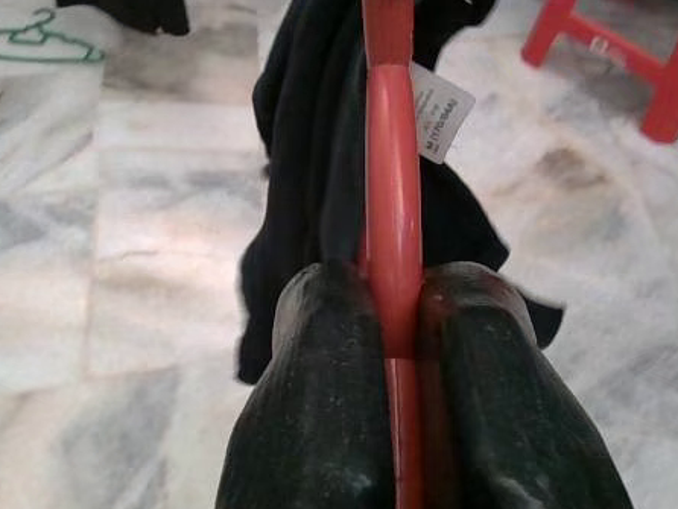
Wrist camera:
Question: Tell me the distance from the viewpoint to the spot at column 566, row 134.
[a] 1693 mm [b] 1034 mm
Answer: b

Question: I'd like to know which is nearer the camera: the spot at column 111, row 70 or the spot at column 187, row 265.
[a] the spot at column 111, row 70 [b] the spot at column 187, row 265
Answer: b

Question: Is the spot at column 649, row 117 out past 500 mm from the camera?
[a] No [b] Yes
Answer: b

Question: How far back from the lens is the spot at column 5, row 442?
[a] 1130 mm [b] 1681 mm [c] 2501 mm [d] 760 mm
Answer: d

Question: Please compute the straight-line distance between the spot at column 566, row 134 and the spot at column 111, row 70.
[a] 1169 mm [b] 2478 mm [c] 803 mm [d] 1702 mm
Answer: c

